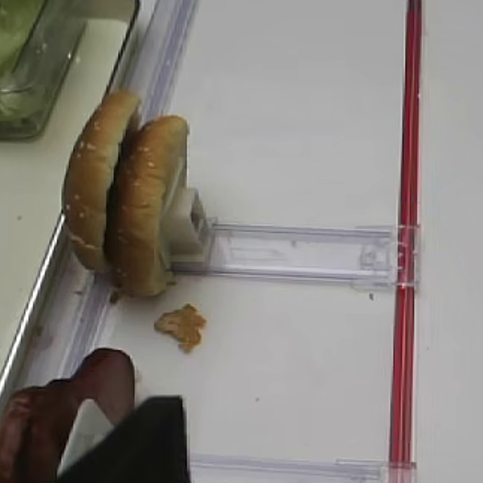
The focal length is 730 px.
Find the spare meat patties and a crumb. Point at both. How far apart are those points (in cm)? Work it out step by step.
Spare meat patties: at (56, 425), depth: about 29.2 cm
Crumb: at (180, 326), depth: about 37.6 cm
Difference in the image plane: about 4.2 cm
Depth difference = 37.6 - 29.2 = 8.4 cm
Total distance = sqrt(difference in the image plane^2 + depth difference^2) = sqrt(4.2^2 + 8.4^2) = 9.4 cm
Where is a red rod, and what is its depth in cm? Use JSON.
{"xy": [402, 275], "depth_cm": 39.6}
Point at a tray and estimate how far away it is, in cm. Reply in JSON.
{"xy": [11, 352], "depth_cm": 35.2}
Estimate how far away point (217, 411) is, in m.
0.352
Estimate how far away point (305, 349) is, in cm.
37.1
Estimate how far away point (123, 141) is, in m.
0.329
